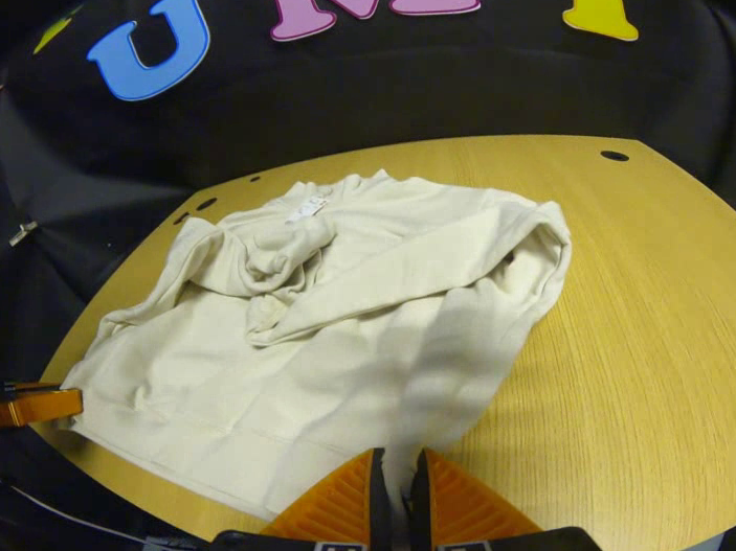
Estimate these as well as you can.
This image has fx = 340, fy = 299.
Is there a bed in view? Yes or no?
No.
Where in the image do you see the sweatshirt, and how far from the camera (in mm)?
(331, 344), 255 millimetres
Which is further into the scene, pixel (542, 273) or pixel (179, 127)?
Farther: pixel (179, 127)
